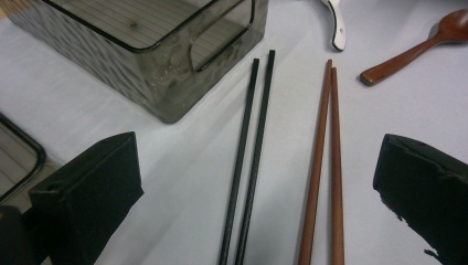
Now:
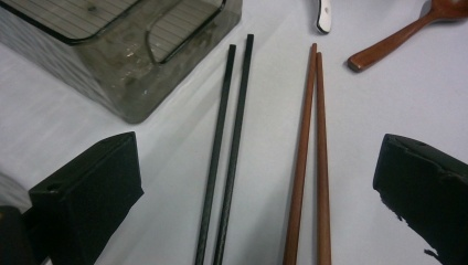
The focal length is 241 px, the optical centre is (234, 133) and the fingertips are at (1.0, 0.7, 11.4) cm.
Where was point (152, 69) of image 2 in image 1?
[190, 76]
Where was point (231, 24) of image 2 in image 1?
[255, 41]
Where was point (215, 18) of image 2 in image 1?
[243, 35]
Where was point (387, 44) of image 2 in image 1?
[397, 62]
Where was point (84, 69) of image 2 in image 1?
[138, 73]
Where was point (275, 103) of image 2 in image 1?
[294, 110]
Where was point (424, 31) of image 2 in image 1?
[432, 51]
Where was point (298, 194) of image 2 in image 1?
[314, 189]
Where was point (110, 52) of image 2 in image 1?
[161, 60]
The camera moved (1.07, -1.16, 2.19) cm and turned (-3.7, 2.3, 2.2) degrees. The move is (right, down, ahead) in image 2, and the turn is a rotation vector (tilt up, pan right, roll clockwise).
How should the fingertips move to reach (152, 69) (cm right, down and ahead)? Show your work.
Same point in image 1: (190, 76)
Lens distortion: small
Corrected for the turn = (190, 76) rotated by (3.7, -2.3, -2.2) degrees = (177, 61)
Disparity in x = 177 - 152 = 25 px
Pixels from centre = 177 - 234 = -57 px
Depth = (focal length * move right - pixels from centre * move ahead) / disparity = (241 * 1.07 - (-57) * 2.19) / 25 = (257.87 - (-124.83)) / 25 = 382.7 / 25 = 15.3 cm
Right of the camera = (x - centre x) * depth / focal length = (152 - 234) * 15.3 / 241 = -5.2 cm
Down from the camera = (y - centre y) * depth / focal length = (69 - 133) * 15.3 / 241 = -4.1 cm
Offset = (right, down, depth) - fingertips = (-5.2, -4.1, 15.3) - (1.0, 0.7, 11.4) = (-6.2, -4.8, 3.9) cm
Between the fingers? no
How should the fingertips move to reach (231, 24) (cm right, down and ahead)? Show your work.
Same point in image 1: (255, 41)
Lens distortion: small
Corrected for the turn = (255, 41) rotated by (3.7, -2.3, -2.2) degrees = (242, 22)
Disparity in x = 242 - 231 = 11 px
Pixels from centre = 242 - 234 = 8 px
Depth = (focal length * move right - pixels from centre * move ahead) / disparity = (241 * 1.07 - 8 * 2.19) / 11 = (257.87 - 17.52) / 11 = 240.35 / 11 = 21.8 cm
Right of the camera = (x - centre x) * depth / focal length = (231 - 234) * 21.8 / 241 = -0.3 cm
Down from the camera = (y - centre y) * depth / focal length = (24 - 133) * 21.8 / 241 = -9.9 cm
Offset = (right, down, depth) - fingertips = (-0.3, -9.9, 21.8) - (1.0, 0.7, 11.4) = (-1.3, -10.6, 10.4) cm
Between the fingers? no
